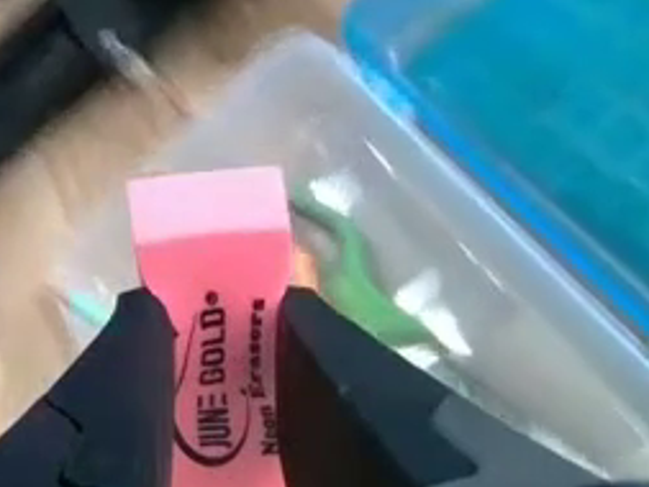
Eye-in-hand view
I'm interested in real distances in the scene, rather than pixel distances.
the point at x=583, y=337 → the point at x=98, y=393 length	0.195 m
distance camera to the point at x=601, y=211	0.261 m
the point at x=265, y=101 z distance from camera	0.321 m
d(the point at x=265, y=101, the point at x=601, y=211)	0.126 m
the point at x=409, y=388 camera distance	0.080 m
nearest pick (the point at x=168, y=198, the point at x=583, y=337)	The point at x=168, y=198
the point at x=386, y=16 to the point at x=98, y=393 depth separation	0.244 m
